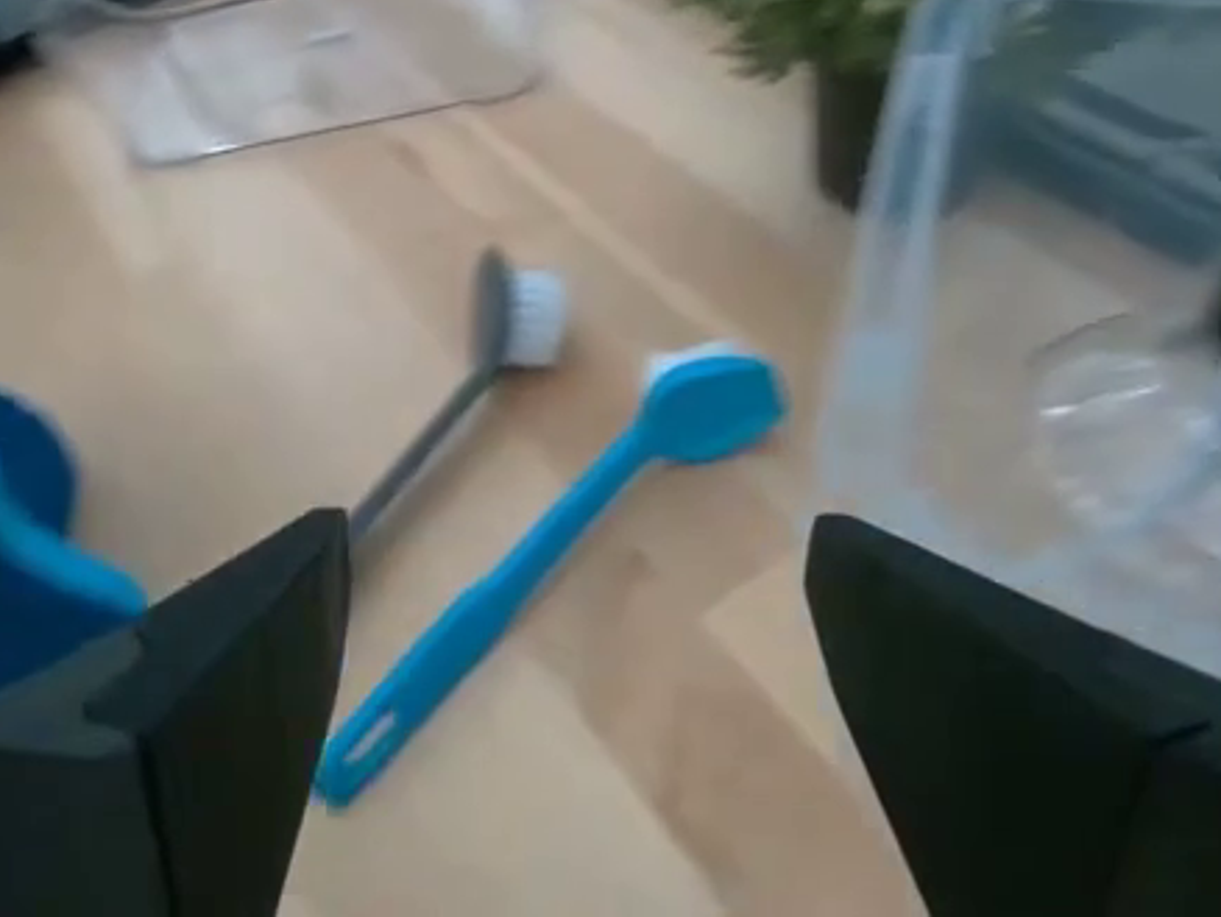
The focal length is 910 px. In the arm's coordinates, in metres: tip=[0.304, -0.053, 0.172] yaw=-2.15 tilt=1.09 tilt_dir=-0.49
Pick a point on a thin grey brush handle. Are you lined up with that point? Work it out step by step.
Thin grey brush handle: pixel (478, 386)
Spot straight below the gripper: (651, 910)
Error right in the image ≈ -0.046 m
Error up in the image ≈ 0.173 m
Image right, in the arm's axes = (cos(yaw), sin(yaw)) = (cos(-2.15), sin(-2.15)) = (-0.547, -0.837)
Image up, in the arm's axes = (-sin(yaw), cos(yaw)) = (0.837, -0.547)
Move = error right * image right + error up * image up = -0.046 * (-0.547, -0.837) + 0.173 * (0.837, -0.547) = (0.170, -0.056) m
Goal = tip + move = (0.304, -0.053) + (0.170, -0.056) = (0.474, -0.109) m
Distance to move = sqrt(0.170^2 + (-0.056)^2) = 0.179 m
Lined up (within 0.02 m)? 0.179 >= 0.02, so no
